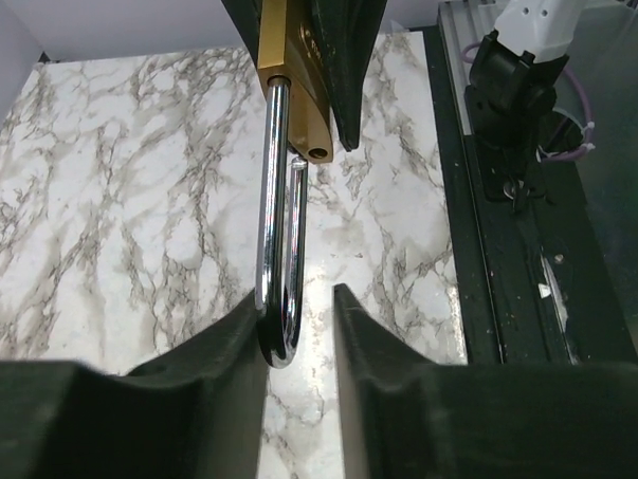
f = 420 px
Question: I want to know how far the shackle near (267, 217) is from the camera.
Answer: about 11.4 cm

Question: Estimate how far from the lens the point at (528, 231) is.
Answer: about 47.9 cm

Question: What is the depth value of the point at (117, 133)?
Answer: about 64.8 cm

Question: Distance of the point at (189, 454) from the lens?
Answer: about 6.0 cm

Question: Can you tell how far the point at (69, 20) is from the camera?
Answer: about 74.3 cm

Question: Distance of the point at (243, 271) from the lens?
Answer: about 50.0 cm

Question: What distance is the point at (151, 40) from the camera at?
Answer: about 77.0 cm

